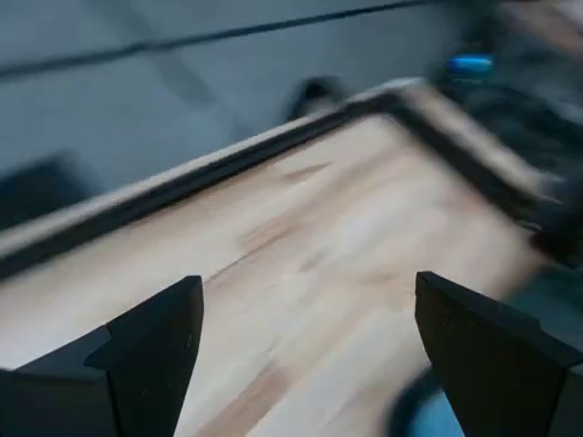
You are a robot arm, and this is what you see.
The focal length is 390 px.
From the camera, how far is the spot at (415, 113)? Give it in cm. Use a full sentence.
Along the camera's viewing axis, the spot at (415, 113) is 75.7 centimetres out.

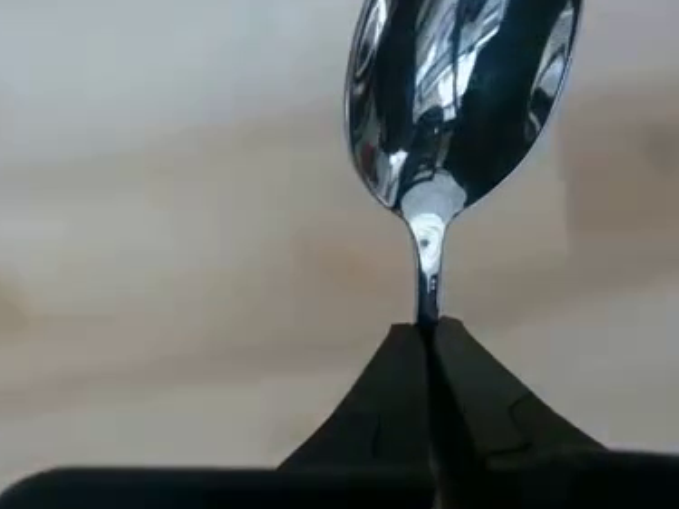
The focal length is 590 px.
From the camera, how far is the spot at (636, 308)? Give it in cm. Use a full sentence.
Along the camera's viewing axis, the spot at (636, 308) is 18.8 centimetres out.

